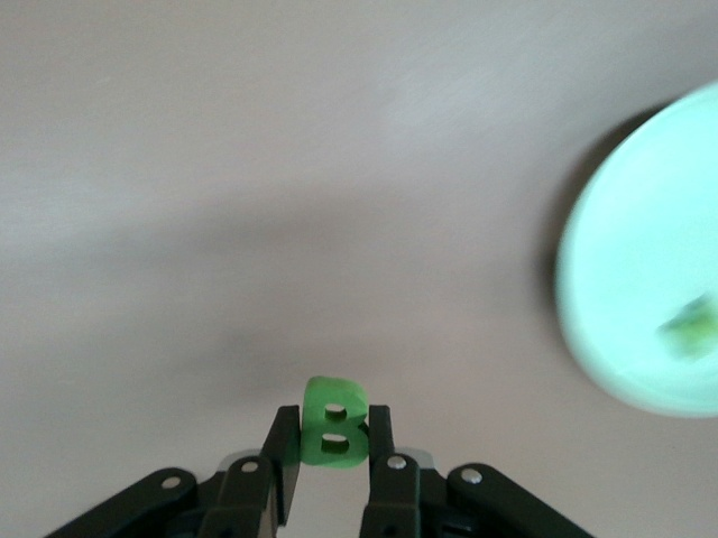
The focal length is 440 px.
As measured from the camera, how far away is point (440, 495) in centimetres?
10.9

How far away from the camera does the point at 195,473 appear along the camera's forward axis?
31.1cm

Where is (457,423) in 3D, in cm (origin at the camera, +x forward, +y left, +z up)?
(30.2, -6.7, -10.6)

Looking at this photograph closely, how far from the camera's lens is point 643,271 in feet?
0.89

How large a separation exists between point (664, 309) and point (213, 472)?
0.33 m

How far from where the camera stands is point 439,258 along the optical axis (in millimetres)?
273

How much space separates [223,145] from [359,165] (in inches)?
3.19

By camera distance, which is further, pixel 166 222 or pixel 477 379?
pixel 477 379

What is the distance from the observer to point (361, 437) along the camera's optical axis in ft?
0.49

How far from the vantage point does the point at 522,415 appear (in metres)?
0.30

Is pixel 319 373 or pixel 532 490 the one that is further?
pixel 532 490

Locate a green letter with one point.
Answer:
(689, 325)

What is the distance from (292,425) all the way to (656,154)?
10.09 inches

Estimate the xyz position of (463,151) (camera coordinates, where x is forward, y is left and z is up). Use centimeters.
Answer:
(25.8, -6.1, 7.1)

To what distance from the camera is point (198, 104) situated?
250 mm

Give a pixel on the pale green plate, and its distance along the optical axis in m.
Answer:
(640,280), 0.273 m

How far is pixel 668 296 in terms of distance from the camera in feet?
0.91

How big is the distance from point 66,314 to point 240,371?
0.12 m

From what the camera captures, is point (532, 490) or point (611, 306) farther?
point (532, 490)
